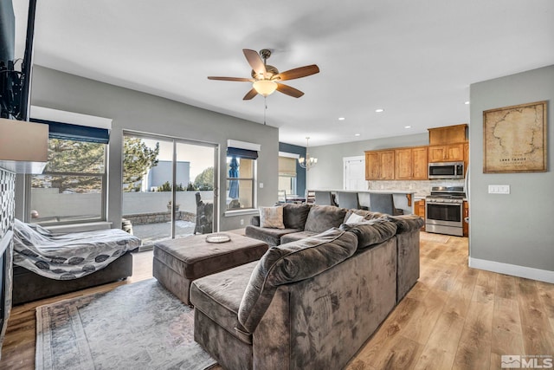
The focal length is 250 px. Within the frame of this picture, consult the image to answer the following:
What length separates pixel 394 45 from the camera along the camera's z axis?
2.60 metres

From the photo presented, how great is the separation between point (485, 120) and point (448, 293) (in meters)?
2.42

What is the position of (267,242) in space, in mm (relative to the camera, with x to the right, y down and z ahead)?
(-153, 876, 3768)

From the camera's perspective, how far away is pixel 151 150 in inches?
169

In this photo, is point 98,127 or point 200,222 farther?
point 200,222

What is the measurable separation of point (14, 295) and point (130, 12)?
2818 mm

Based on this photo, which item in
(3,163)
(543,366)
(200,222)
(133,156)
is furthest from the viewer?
(200,222)

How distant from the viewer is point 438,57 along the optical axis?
2.84 m

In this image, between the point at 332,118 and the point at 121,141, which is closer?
the point at 121,141

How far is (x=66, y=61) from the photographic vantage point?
9.90ft

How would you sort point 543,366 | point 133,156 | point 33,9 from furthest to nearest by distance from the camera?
point 133,156 → point 543,366 → point 33,9

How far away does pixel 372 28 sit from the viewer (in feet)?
7.61

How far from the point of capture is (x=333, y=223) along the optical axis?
371 centimetres

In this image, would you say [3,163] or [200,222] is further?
[200,222]

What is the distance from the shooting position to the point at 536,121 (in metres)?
3.08

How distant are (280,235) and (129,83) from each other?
10.5 feet

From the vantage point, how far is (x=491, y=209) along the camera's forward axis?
11.1 ft

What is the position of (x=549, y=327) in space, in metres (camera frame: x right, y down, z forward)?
(2.26, 1.18, 2.04)

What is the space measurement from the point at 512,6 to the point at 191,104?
437 centimetres

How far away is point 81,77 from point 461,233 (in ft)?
24.6

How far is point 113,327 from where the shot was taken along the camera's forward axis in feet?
6.55

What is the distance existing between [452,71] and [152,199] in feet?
16.1

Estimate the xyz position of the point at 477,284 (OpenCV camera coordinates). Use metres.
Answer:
(2.36, 1.17, 2.90)
